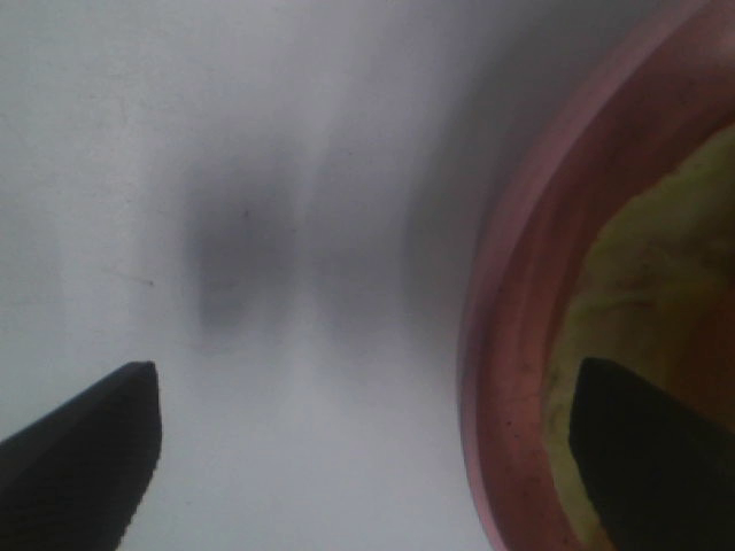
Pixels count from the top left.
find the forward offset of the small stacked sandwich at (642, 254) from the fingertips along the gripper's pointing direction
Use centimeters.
2.4 centimeters.
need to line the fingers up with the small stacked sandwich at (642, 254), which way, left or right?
Right.
